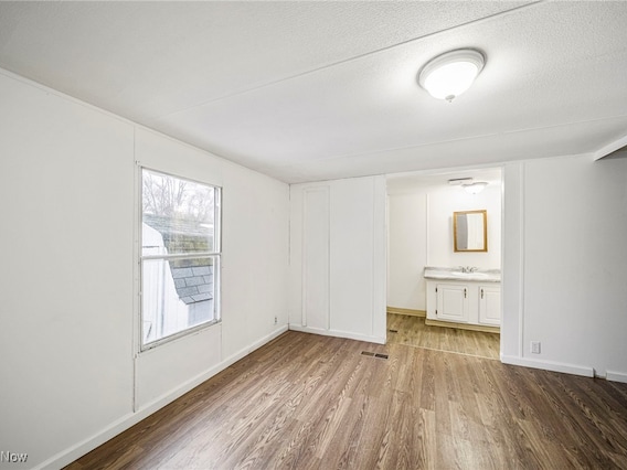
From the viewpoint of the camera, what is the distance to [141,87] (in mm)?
1608

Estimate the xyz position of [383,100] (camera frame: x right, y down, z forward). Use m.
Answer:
(0.47, -0.90, 1.71)

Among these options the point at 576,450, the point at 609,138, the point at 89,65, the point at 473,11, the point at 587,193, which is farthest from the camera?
the point at 587,193

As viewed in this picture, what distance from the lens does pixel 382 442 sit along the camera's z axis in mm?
1829

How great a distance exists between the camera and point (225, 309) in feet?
9.77

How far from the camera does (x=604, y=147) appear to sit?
2.52m

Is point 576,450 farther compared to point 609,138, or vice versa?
point 609,138

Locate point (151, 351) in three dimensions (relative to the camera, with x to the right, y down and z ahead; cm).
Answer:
(-137, 99, 220)

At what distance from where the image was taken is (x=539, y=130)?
2154 millimetres

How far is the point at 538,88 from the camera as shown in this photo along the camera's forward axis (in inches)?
60.0

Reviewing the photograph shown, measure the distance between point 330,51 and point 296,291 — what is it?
139 inches

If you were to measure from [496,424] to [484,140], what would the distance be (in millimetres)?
2430

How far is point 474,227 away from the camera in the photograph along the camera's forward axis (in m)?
4.66

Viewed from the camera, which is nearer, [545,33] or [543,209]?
[545,33]

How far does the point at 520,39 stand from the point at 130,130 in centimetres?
258

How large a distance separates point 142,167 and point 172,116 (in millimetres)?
525

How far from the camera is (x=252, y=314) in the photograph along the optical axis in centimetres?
343

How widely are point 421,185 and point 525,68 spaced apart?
3.15m

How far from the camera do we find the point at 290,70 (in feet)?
4.61

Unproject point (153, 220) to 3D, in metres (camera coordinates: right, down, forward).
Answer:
(-1.40, -0.13, 2.28)

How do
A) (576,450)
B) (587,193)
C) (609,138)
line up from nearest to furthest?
1. (576,450)
2. (609,138)
3. (587,193)

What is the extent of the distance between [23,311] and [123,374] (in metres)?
0.82

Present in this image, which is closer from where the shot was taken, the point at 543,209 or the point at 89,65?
the point at 89,65
